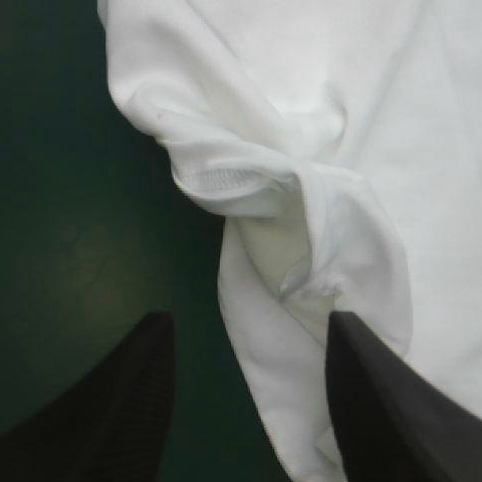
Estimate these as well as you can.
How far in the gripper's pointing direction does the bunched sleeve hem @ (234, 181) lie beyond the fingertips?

4.6cm.

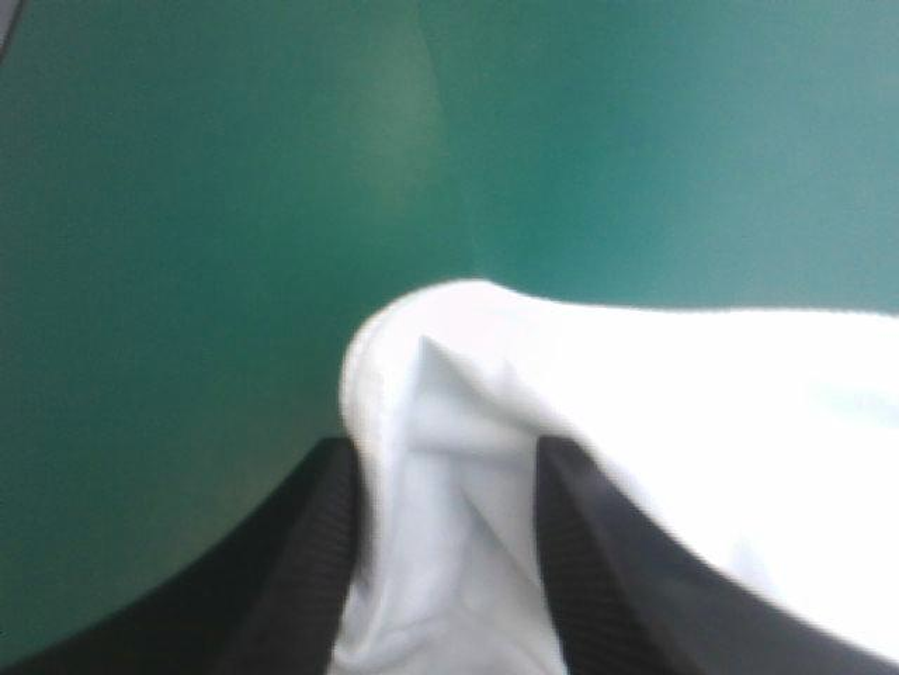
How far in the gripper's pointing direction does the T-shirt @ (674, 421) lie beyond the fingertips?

0.9cm.

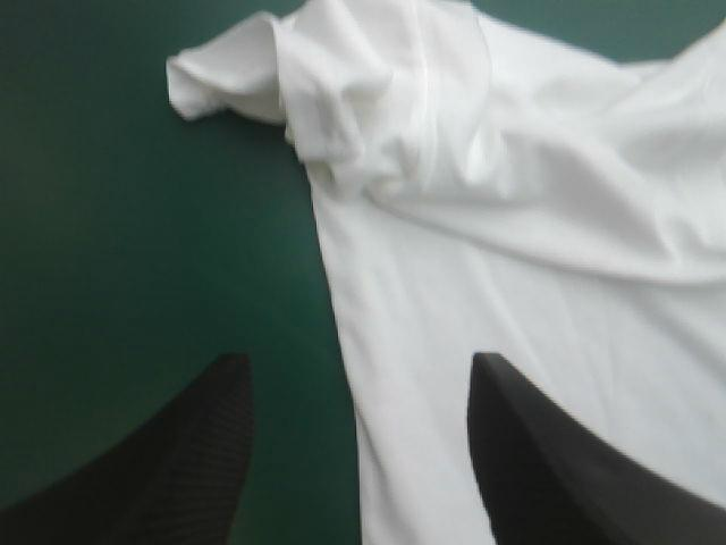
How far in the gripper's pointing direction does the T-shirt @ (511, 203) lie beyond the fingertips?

16.8cm.

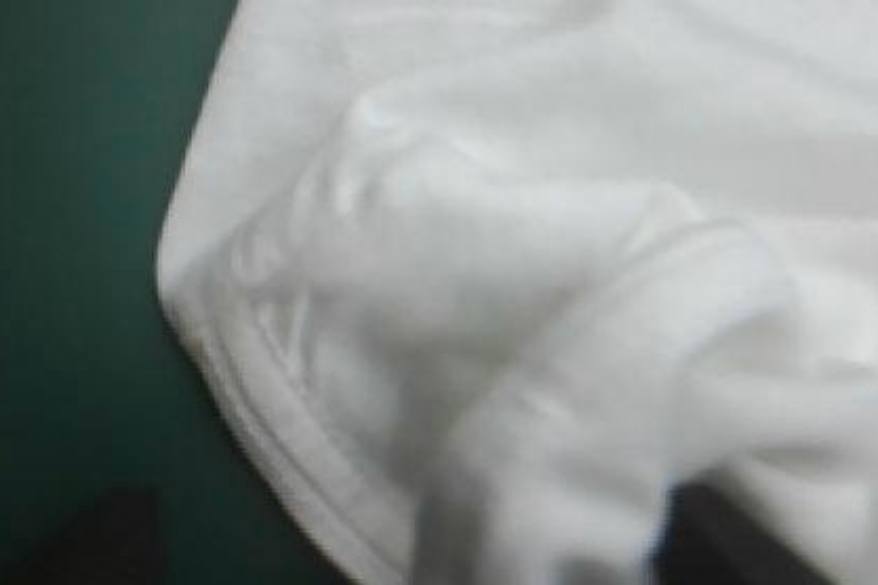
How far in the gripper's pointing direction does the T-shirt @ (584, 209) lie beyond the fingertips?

2.1cm.

